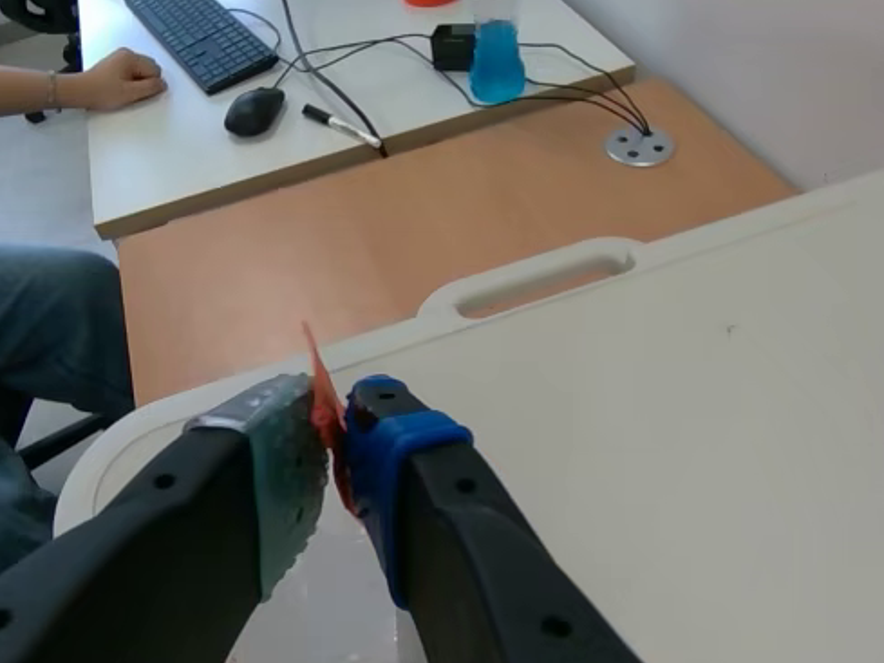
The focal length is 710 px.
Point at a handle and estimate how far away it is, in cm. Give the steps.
Position in the image: (541, 277)
Opposite edges: (421, 316), (639, 244)
Apparent span = sqrt((639 - 421)^2 + (316 - 244)^2) = 230 px
Physical span: about 13.3 cm
Depth = focal length * physical span / apparent span = 710 * 13.3 / 230 = 41.1 cm
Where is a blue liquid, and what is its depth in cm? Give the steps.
Position in the image: (496, 74)
Opposite edges: (474, 62), (521, 62)
Apparent span = 521 - 474 = 47 px
Physical span: about 5.7 cm
Depth = focal length * physical span / apparent span = 710 * 5.7 / 47 = 86.1 cm
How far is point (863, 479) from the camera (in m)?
0.295
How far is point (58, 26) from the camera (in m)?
2.209
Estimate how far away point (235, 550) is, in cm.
9.8
